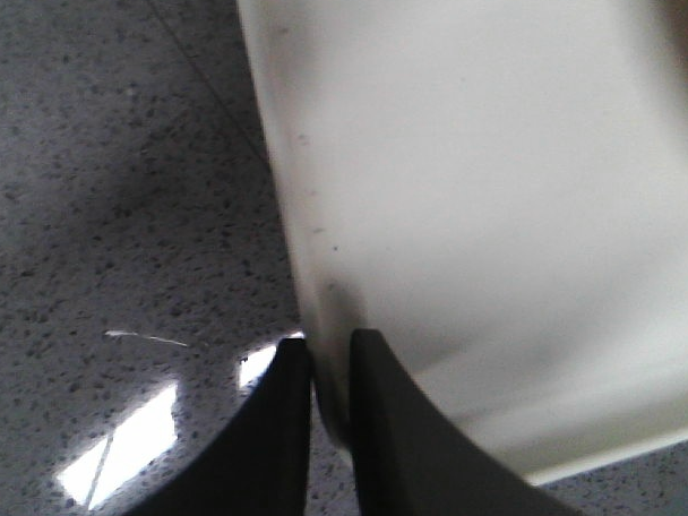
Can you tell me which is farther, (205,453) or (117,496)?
(117,496)

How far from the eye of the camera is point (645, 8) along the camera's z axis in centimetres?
15.4

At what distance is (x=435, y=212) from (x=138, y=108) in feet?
0.375

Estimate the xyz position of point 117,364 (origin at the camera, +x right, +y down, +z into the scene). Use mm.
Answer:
(-79, 37, 195)

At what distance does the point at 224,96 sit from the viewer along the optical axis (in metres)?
0.197

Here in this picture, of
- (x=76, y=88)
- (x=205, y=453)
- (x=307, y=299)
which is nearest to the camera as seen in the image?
(x=205, y=453)

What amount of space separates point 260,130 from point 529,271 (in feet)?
0.351

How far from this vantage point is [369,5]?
140 millimetres

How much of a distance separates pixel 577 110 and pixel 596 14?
28 millimetres

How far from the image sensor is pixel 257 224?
202 mm

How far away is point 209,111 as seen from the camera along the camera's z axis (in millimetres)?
196

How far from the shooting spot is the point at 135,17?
0.617ft

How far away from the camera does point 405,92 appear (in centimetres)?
14.0

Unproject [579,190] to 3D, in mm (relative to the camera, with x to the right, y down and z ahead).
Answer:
(61, -18, 147)

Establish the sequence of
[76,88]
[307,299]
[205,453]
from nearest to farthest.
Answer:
[205,453] → [307,299] → [76,88]

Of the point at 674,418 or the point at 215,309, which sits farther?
the point at 215,309

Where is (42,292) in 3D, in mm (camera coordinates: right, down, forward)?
(-103, 12, 189)

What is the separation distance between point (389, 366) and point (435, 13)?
0.093 meters

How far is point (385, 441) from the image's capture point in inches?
3.05

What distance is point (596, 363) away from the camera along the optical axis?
0.482ft

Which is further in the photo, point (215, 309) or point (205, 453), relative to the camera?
point (215, 309)

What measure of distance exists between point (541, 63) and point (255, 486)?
0.127 metres

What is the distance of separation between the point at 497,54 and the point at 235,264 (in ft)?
0.365
